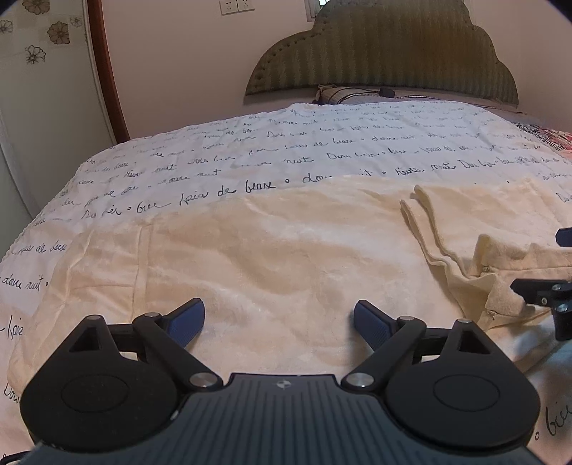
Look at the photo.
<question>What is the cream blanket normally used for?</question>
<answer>Keeping warm in bed</answer>
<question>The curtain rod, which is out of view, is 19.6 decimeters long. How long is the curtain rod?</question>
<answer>19.6 decimeters</answer>
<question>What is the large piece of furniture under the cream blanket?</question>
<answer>A bed</answer>
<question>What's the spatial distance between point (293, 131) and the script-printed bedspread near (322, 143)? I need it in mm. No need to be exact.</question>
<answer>89 mm</answer>
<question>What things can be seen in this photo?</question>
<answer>A bed with a patterned bedspread, a cream blanket, a headboard, and black gripper parts.</answer>
